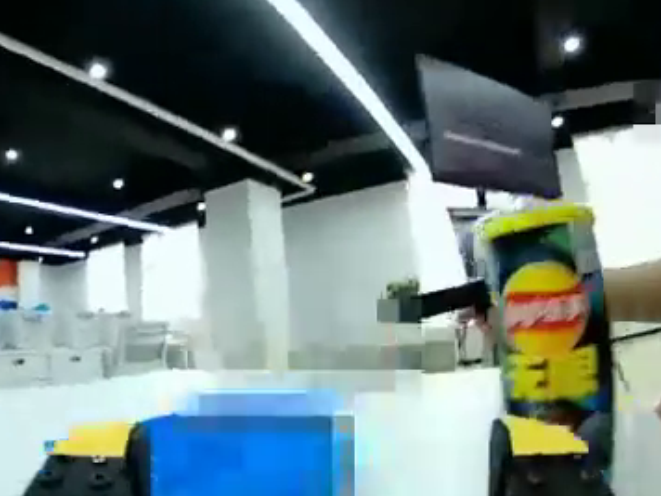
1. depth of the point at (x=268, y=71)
3.005 meters
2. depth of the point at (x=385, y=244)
5.114 meters
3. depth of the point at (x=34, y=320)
1.836 meters
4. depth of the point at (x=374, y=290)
5.042 meters
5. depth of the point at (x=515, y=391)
0.173 meters
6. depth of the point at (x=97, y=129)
3.314 meters
